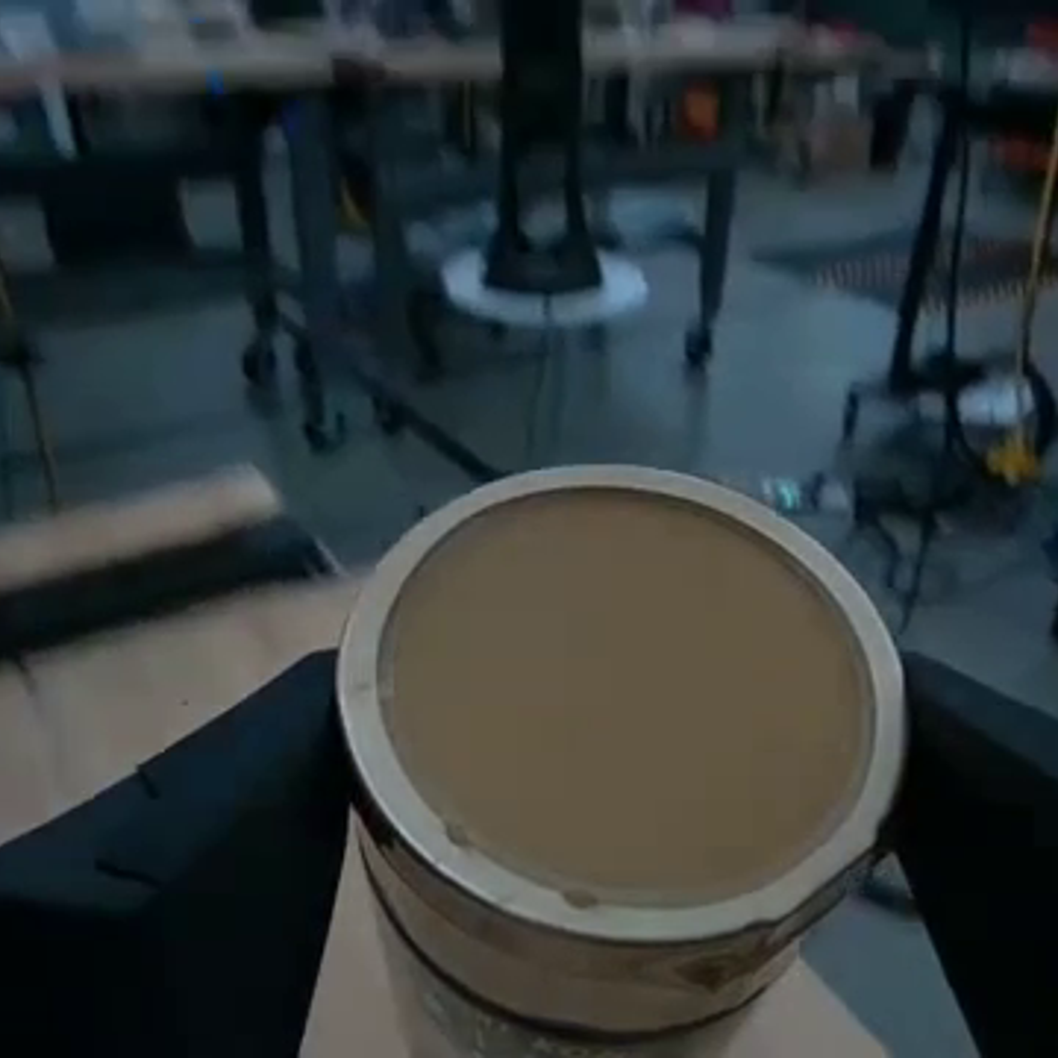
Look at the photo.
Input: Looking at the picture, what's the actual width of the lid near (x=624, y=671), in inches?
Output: roughly 2 inches
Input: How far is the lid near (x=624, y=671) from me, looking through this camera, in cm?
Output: 10 centimetres from the camera.
